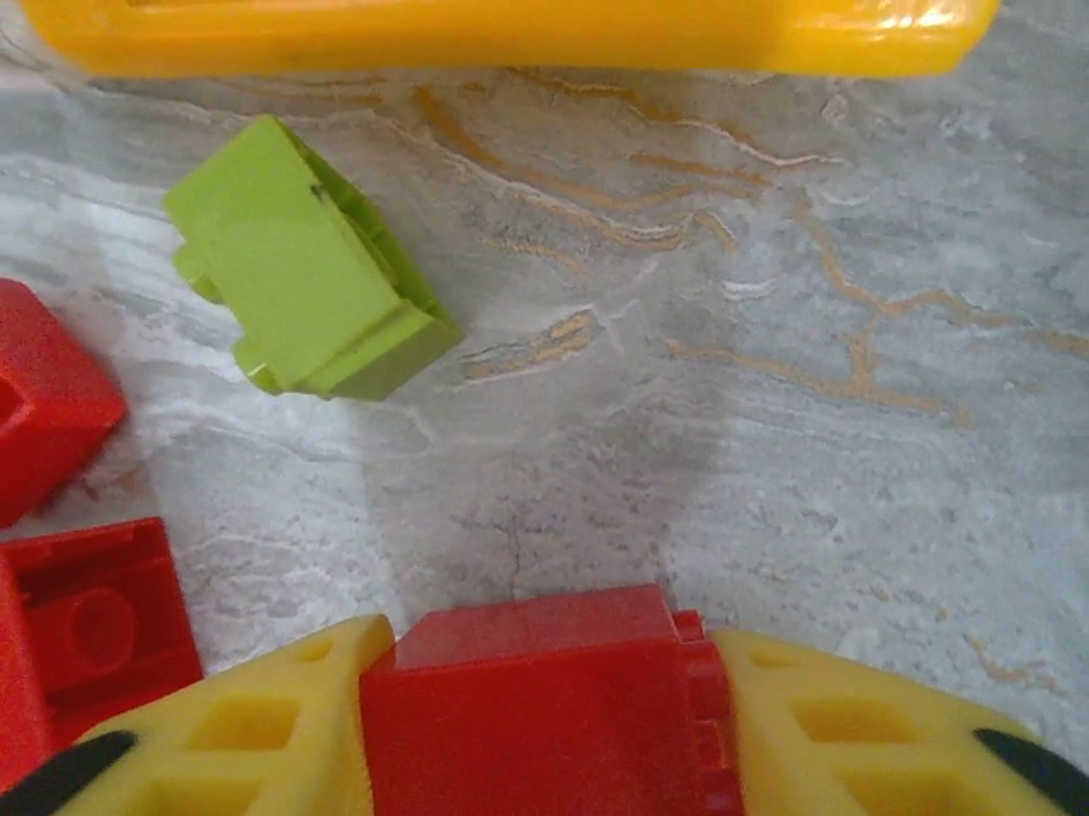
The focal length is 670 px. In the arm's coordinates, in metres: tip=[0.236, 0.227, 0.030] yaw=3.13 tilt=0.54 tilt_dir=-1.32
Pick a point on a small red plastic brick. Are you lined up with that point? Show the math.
Small red plastic brick: at (545, 689)
Spot straight below the gripper: (554, 660)
Error right in the image ≈ 0.001 m
Error up in the image ≈ 0.002 m
Image right, in the arm's axes = (cos(yaw), sin(yaw)) = (cos(3.13), sin(3.13)) = (-1.000, 0.012)
Image up, in the arm's axes = (-sin(yaw), cos(yaw)) = (-0.012, -1.000)
Move = error right * image right + error up * image up = 0.001 * (-1.000, 0.012) + 0.002 * (-0.012, -1.000) = (-0.001, -0.002) m
New position = tip + move = (0.236, 0.227) + (-0.001, -0.002) = (0.235, 0.225) m
Distance to move = sqrt((-0.001)^2 + (-0.002)^2) = 0.002 m
Lined up (within 0.02 m)? 0.002 < 0.02, so yes
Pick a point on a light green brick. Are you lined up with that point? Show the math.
Light green brick: at (308, 274)
Spot straight below the gripper: (554, 660)
Error right in the image ≈ -0.028 m
Error up in the image ≈ 0.052 m
Image right, in the arm's axes = (cos(yaw), sin(yaw)) = (cos(3.13), sin(3.13)) = (-1.000, 0.012)
Image up, in the arm's axes = (-sin(yaw), cos(yaw)) = (-0.012, -1.000)
Move = error right * image right + error up * image up = -0.028 * (-1.000, 0.012) + 0.052 * (-0.012, -1.000) = (0.027, -0.052) m
New position = tip + move = (0.236, 0.227) + (0.027, -0.052) = (0.263, 0.175) m
Distance to move = sqrt(0.027^2 + (-0.052)^2) = 0.059 m
Lined up (within 0.02 m)? 0.059 >= 0.02, so no
